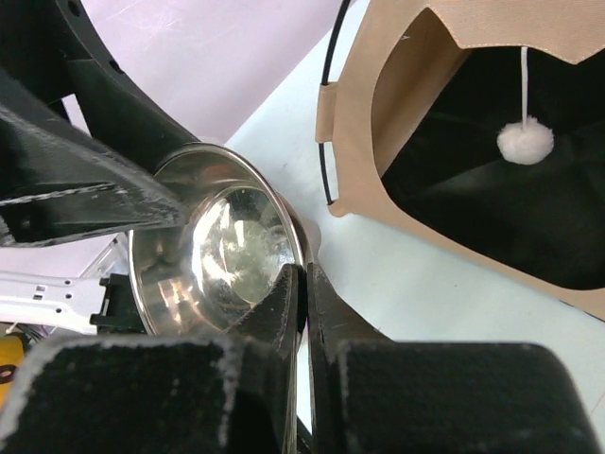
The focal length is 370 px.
The camera is separated from the point at (125, 141) by 21.6 centimeters.
In this image, the depth of the point at (475, 186) is roughly 45.0 centimeters.
As far as I can tell, the point at (525, 242) is 39.7 centimeters from the camera.
